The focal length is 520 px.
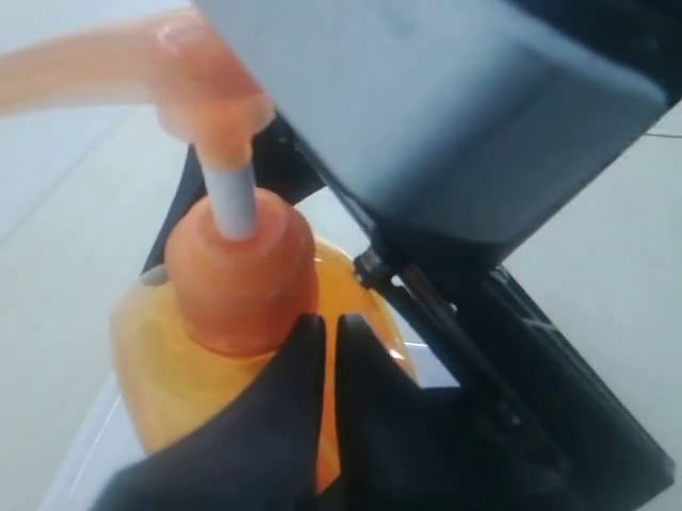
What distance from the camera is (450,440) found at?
0.064m

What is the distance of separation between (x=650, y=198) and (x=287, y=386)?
521mm

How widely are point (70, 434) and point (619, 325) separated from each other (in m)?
0.386

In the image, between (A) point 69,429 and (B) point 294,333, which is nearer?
(B) point 294,333

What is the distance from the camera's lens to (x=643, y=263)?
44.0cm

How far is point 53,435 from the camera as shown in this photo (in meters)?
0.335

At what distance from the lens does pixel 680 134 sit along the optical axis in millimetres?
582

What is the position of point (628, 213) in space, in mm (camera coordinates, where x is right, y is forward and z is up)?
(266, 487, 17)

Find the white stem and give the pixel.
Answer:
(232, 198)

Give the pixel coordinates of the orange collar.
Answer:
[240, 277]

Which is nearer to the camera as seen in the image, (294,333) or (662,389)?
(294,333)

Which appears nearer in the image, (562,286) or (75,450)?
(75,450)

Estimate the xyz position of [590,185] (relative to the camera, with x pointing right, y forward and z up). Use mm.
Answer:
(247, 518, 45)

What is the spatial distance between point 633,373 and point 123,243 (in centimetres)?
41.5

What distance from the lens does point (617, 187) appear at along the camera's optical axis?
51.5cm

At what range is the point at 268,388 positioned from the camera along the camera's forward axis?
0.271 ft

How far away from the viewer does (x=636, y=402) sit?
13.65 inches

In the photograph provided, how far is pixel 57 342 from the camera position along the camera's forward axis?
0.389 m

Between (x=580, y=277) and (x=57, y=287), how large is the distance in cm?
42.4
